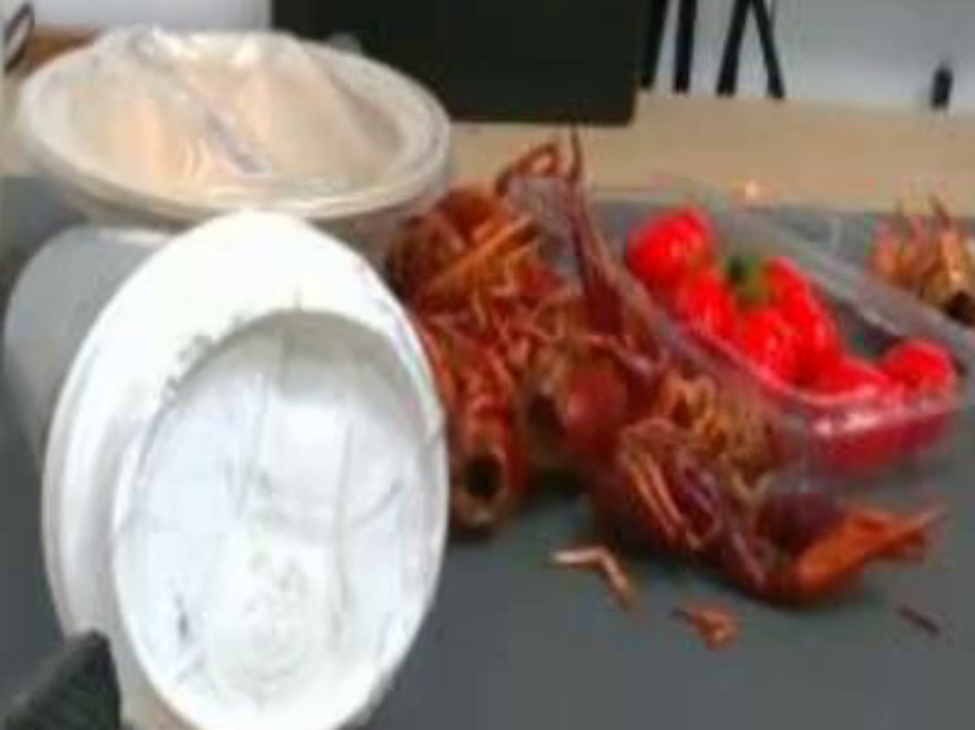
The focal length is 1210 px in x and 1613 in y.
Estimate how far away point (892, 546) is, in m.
0.353
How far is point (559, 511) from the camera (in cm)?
38.2
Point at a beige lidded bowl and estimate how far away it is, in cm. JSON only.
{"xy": [223, 122], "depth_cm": 47.2}
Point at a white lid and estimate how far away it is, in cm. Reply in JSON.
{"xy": [238, 479], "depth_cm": 27.3}
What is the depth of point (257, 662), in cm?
27.1
